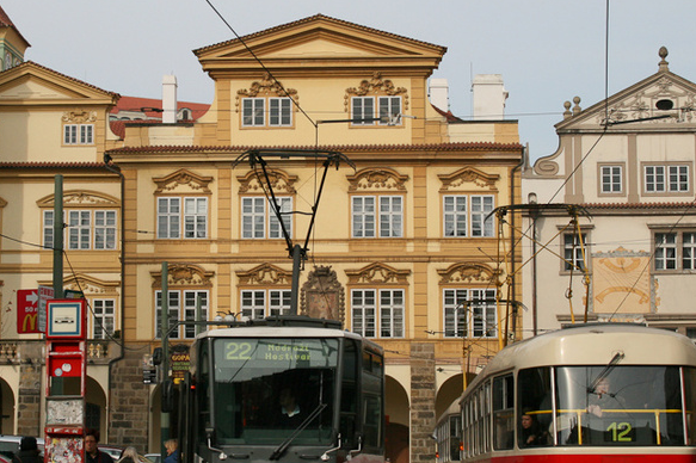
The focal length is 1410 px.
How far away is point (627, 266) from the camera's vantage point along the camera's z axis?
48310 millimetres

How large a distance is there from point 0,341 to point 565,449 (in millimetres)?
35249

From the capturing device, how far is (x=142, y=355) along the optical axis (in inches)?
1861

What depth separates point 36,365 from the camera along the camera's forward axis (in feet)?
154

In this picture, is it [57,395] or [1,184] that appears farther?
[1,184]

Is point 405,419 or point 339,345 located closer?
point 339,345

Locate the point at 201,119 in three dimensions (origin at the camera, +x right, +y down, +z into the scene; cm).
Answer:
(-508, -387, 4870)

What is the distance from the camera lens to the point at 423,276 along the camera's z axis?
1872 inches

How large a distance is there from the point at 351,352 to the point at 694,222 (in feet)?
111

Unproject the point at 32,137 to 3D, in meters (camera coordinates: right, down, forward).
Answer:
(-11.11, -3.30, 49.39)

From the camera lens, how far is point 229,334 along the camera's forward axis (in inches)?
641

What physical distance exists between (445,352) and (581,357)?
3190 centimetres

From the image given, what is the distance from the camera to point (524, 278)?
48.3 meters

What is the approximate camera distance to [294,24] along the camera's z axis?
47611 millimetres

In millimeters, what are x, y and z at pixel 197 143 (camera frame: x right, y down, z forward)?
(-5192, -3029, 48548)

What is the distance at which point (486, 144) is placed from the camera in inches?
1886

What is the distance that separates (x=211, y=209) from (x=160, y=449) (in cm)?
831

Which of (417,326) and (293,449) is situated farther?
(417,326)

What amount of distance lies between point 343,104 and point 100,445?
49.9 ft

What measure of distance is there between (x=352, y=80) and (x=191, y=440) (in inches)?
1280

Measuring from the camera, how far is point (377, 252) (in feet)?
156
